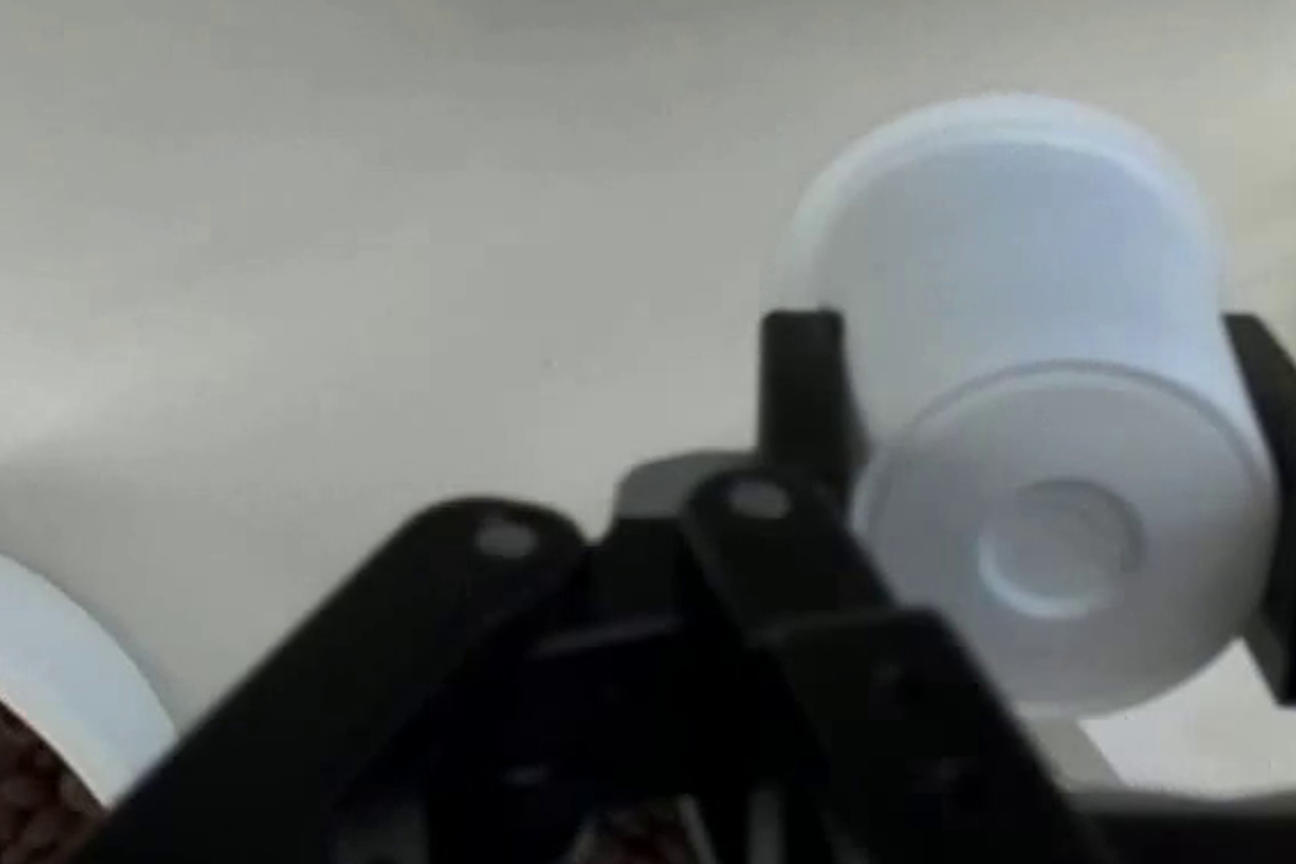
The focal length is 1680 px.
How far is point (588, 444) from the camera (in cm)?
27.6
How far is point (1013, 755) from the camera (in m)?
0.091
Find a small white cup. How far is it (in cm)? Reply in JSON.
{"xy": [1006, 252], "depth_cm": 14.9}
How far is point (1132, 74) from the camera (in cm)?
24.5
